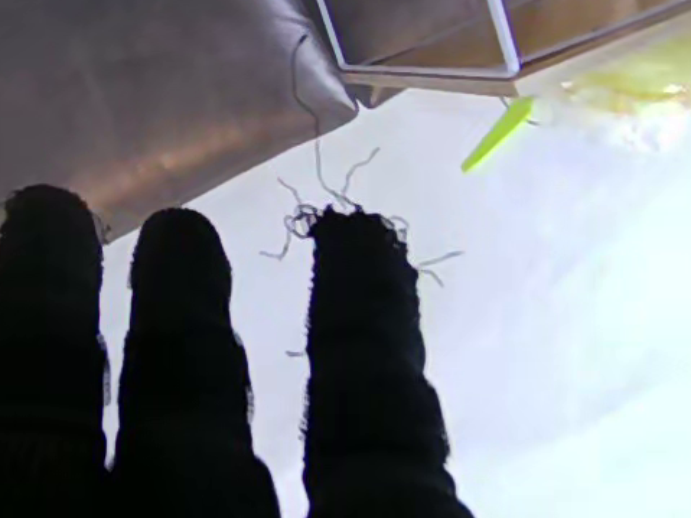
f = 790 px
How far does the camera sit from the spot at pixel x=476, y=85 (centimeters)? Approx. 38.5 centimetres.
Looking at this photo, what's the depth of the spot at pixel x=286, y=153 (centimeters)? Approx. 62.9 centimetres.
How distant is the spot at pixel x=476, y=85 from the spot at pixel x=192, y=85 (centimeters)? Approx. 24.5 centimetres.
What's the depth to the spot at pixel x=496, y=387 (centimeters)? Approx. 77.7 centimetres.
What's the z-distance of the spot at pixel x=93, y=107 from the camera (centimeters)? Approx. 50.6 centimetres.
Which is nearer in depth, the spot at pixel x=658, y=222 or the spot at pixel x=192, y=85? The spot at pixel x=192, y=85.
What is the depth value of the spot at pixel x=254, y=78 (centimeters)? Approx. 59.4 centimetres.
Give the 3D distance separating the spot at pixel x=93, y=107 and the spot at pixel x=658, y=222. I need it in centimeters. Approx. 61.3 centimetres.
